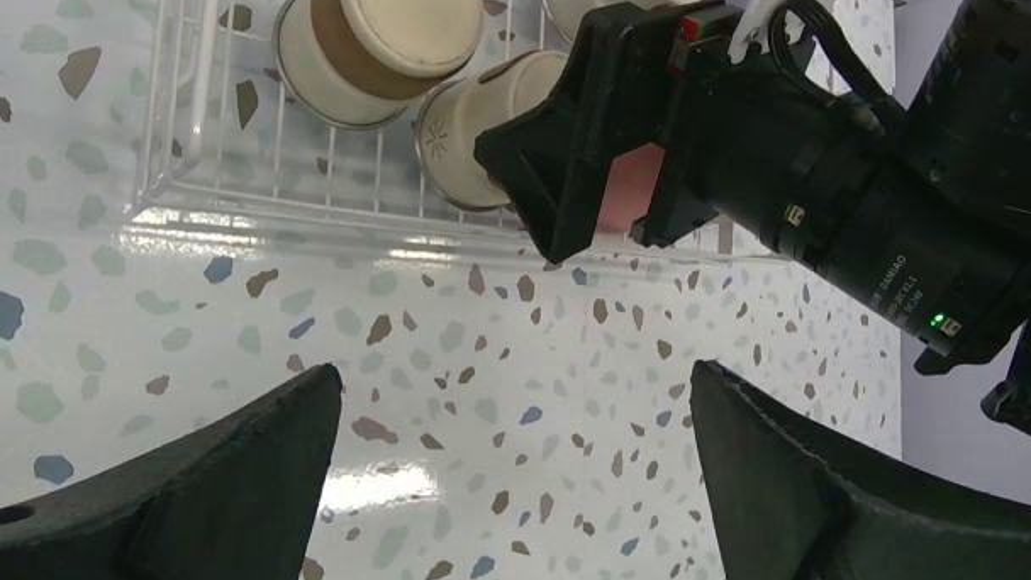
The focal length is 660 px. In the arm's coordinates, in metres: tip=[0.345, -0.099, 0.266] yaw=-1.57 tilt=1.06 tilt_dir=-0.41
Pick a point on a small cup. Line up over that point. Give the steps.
Small cup: at (385, 24)
Going straight down, the gripper lands at: (249, 338)
Gap right in the image ≈ 0.017 m
Gap up in the image ≈ 0.131 m
Image right, in the arm's axes = (cos(yaw), sin(yaw)) = (cos(-1.57), sin(-1.57)) = (0.001, -1.000)
Image up, in the arm's axes = (-sin(yaw), cos(yaw)) = (1.000, 0.001)
Move = gap right * image right + gap up * image up = 0.017 * (0.001, -1.000) + 0.131 * (1.000, 0.001) = (0.131, -0.017) m
Goal = tip + move = (0.345, -0.099) + (0.131, -0.017) = (0.476, -0.116) m
Length of the move = sqrt(0.131^2 + (-0.017)^2) = 0.132 m
Lined up to begin with (within 0.02 m)? 0.132 >= 0.02, so no
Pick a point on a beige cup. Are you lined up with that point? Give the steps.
Beige cup: at (480, 104)
Going straight down, the gripper lands at: (249, 338)
Gap right in the image ≈ 0.077 m
Gap up in the image ≈ 0.116 m
Image right, in the arm's axes = (cos(yaw), sin(yaw)) = (cos(-1.57), sin(-1.57)) = (0.001, -1.000)
Image up, in the arm's axes = (-sin(yaw), cos(yaw)) = (1.000, 0.001)
Move = gap right * image right + gap up * image up = 0.077 * (0.001, -1.000) + 0.116 * (1.000, 0.001) = (0.116, -0.077) m
Goal = tip + move = (0.345, -0.099) + (0.116, -0.077) = (0.461, -0.176) m
Length of the move = sqrt(0.116^2 + (-0.077)^2) = 0.139 m
Lined up (within 0.02 m)? 0.139 >= 0.02, so no
